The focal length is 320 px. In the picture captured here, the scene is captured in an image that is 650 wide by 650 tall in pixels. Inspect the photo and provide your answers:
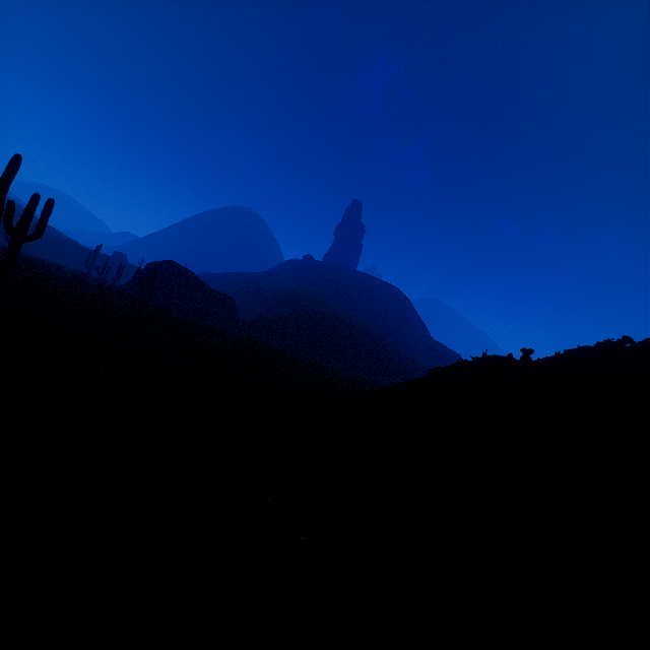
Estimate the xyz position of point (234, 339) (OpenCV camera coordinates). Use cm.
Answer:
(-590, 96, 2109)

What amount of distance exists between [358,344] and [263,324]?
12.6 meters

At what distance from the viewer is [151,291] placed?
2430 centimetres

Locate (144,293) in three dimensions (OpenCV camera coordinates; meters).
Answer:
(-13.45, -2.39, 24.25)

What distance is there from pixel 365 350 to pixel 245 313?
2416cm

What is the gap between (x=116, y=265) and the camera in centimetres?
6719

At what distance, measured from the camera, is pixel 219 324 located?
3306 cm

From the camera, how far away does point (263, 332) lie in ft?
112

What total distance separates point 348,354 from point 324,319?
7.35 m

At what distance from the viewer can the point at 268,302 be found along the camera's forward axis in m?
55.5

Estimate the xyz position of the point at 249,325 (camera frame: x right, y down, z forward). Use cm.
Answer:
(-809, 5, 3475)

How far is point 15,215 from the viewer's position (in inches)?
2571

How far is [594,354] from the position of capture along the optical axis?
11578 millimetres

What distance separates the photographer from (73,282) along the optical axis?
2081 cm

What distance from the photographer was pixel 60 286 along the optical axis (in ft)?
50.2

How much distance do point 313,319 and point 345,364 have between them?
9.10 m
